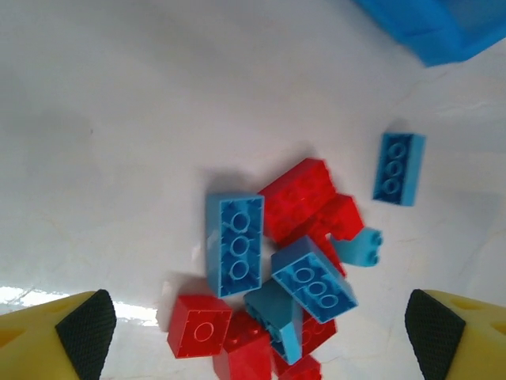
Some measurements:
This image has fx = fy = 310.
If you index the photo as a matrix with rows counted from the top, does the light blue brick at pixel x=234, y=215 sit in a later row than the red lego at pixel x=201, y=317?
No.

Sorting the light blue brick at pixel x=234, y=215 and the red lego at pixel x=201, y=317 by pixel row counted from the top, smallest first, which ends up first in the list: the light blue brick at pixel x=234, y=215 or the red lego at pixel x=201, y=317?
The light blue brick.

